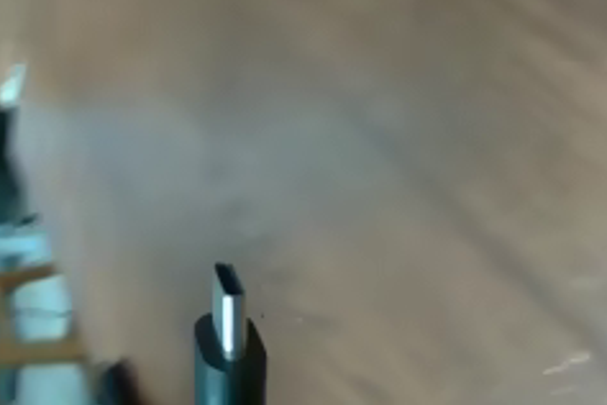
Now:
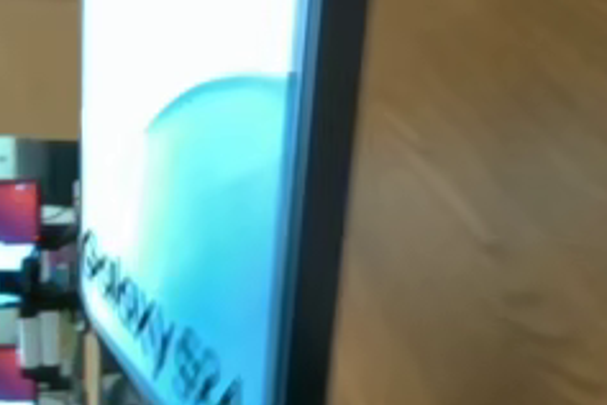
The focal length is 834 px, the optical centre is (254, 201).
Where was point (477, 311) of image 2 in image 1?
[203, 223]
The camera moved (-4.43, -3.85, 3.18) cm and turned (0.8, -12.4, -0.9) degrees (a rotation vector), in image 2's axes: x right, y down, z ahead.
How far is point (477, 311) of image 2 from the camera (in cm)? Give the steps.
Match in image 1: (203, 223)
Lens distortion: small
Corrected for the turn = (203, 223) rotated by (-0.8, 12.4, 0.9) degrees = (384, 236)
Shift in x = 384 − 477 = -93 px
Pixels from centre = 384 − 254 = 130 px
Depth = (focal length × move right − pixels from centre × move ahead) ÷ shift = (834 × (-4.43) − 130 × 3.18) ÷ (-93) = (-3694.62 − 413.4) ÷ (-93) = -4108.02 ÷ (-93) = 44.2 cm
